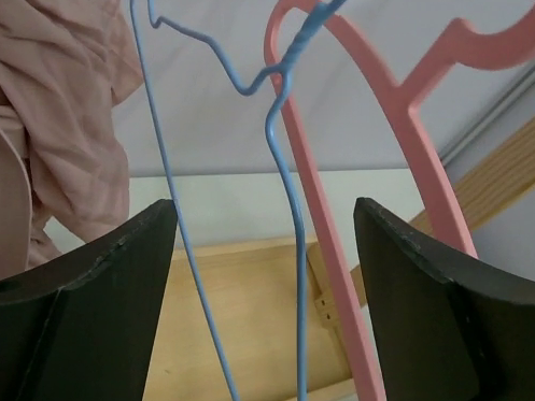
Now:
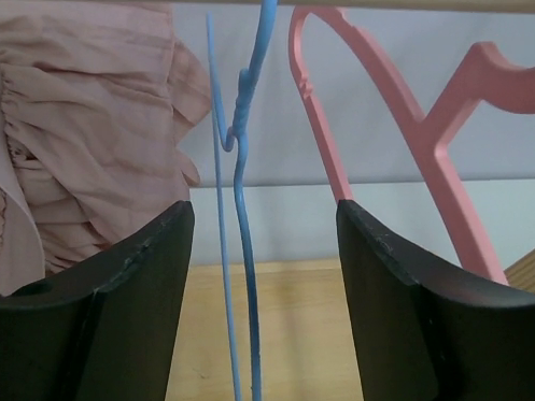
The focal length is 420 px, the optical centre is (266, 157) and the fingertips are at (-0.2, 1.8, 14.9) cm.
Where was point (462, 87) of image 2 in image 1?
[440, 53]
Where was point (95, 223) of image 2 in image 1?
[41, 188]
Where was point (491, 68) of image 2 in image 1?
[467, 35]
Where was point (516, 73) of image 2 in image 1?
[487, 38]
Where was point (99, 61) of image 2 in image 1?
[70, 8]
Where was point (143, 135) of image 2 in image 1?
[97, 99]
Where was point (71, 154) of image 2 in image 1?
[46, 104]
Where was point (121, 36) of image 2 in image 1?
out of view
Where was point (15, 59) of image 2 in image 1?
out of view
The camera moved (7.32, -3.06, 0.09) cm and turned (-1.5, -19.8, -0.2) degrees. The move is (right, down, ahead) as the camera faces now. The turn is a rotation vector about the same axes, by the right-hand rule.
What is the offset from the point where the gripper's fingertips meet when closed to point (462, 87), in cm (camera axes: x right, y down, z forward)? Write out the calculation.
In image 1: (440, 53)
Lens distortion: small
With the camera's turn undone = (440, 53) rotated by (1.5, 19.8, 0.2) degrees = (651, 14)
Parallax in x = 651 - 462 = 189 px
Pixels from centre = 651 - 266 = 385 px
Depth = (focal length · move right - pixels from centre · move ahead) / parallax = (420 · 7.32 - 385 · 0.09) / 189 = (3074.4 - 34.65) / 189 = 3039.75 / 189 = 16.1 cm
Right of the camera = (x - centre x) · depth / focal length = (462 - 266) · 16.1 / 420 = 7.5 cm
Down from the camera = (y - centre y) · depth / focal length = (87 - 157) · 16.1 / 420 = -2.7 cm
Offset = (right, down, depth) - fingertips = (7.5, -2.7, 16.1) - (-0.2, 1.8, 14.9) = (7.7, -4.5, 1.2) cm
Between the fingers? no
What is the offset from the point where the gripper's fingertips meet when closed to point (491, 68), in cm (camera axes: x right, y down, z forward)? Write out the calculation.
In image 1: (467, 35)
Lens distortion: small
With the camera's turn undone = (467, 35) rotated by (1.5, 19.8, 0.2) degrees = (696, -13)
Parallax in x = 696 - 491 = 205 px
Pixels from centre = 696 - 266 = 430 px
Depth = (focal length · move right - pixels from centre · move ahead) / parallax = (420 · 7.32 - 430 · 0.09) / 205 = (3074.4 - 38.7) / 205 = 3035.7 / 205 = 14.8 cm
Right of the camera ≈ 8.1 cm
Down from the camera ≈ -3.2 cm
Offset = (right, down, depth) - fingertips = (8.1, -3.2, 14.8) - (-0.2, 1.8, 14.9) = (8.3, -5.0, -0.1) cm
Between the fingers? no
